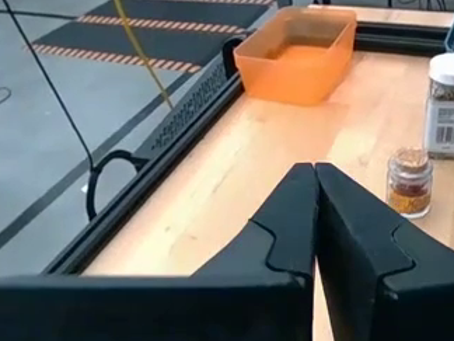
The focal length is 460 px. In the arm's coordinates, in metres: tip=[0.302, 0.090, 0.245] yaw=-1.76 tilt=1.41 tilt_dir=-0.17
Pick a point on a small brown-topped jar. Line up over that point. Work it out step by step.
Small brown-topped jar: pixel (409, 176)
Where the gripper would land: below the image
Gap right in the image: about 0.095 m
Gap up in the image: about 0.236 m
Image right, in the arm's axes = (cos(yaw), sin(yaw)) = (cos(-1.76), sin(-1.76)) = (-0.188, -0.982)
Image up, in the arm's axes = (-sin(yaw), cos(yaw)) = (0.982, -0.188)
Move = gap right * image right + gap up * image up = 0.095 * (-0.188, -0.982) + 0.236 * (0.982, -0.188) = (0.214, -0.138) m
New position = tip + move = (0.302, 0.090) + (0.214, -0.138) = (0.516, -0.048) m
Length of the move = sqrt(0.214^2 + (-0.138)^2) = 0.255 m
Lined up already (within 0.02 m)? 0.255 >= 0.02, so no
